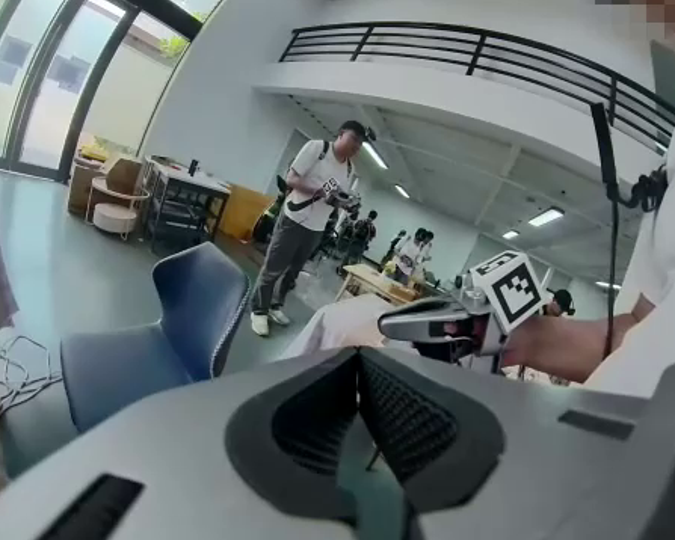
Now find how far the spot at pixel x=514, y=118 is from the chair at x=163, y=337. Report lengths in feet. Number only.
9

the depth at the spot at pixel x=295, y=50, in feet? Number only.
9

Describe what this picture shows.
A wide-angle view past a dark gripper shows a large indoor workspace where several people stand around, some near tables, under a balcony with black railings.

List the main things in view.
In view are a gripper, chairs, several people, tables, a white cube with black square markers, cables, ceiling lights, glass doors and a balcony railing.

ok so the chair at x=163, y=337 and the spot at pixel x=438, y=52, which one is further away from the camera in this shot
spot at pixel x=438, y=52

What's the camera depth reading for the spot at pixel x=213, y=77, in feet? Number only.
8

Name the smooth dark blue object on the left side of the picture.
It is a chair.

